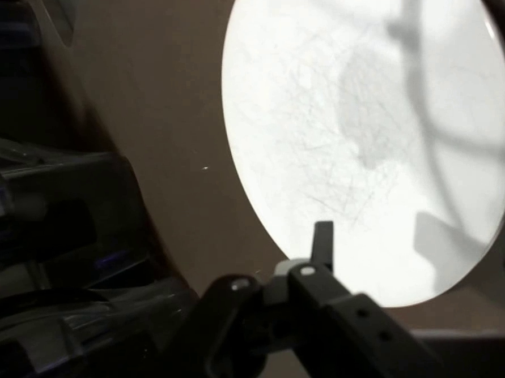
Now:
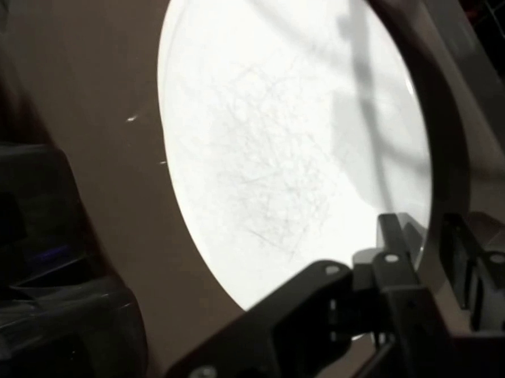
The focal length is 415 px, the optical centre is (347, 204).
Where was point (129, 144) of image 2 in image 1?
[194, 150]
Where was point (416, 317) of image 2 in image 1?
on the gripper
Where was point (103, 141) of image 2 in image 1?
[167, 147]
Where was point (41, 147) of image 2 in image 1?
[106, 155]
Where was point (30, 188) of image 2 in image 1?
[98, 194]
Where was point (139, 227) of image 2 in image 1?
[204, 230]
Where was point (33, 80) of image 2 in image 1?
[98, 90]
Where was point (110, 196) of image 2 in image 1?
[174, 200]
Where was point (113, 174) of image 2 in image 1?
[177, 179]
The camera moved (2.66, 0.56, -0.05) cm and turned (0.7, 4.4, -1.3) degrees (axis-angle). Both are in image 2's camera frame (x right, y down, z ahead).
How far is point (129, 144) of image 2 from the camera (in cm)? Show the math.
Same point in image 1: (194, 150)
Lens distortion: small
Without the rotation = (194, 150) rotated by (-0.7, -4.4, 1.3) degrees = (158, 150)
Shift in x = 158 - 129 = 29 px
Pixels from centre = 158 - 347 = -189 px
Depth = (focal length · move right - pixels from centre · move ahead) / shift = (415 · 2.66 - (-189) · (-0.05)) / 29 = (1103.9 - 9.45) / 29 = 1094.45 / 29 = 37.7 cm
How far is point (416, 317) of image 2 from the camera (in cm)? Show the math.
Same point in image 1: it moves with the camera, so can't triangulate
Depth ≈ 9.3 cm
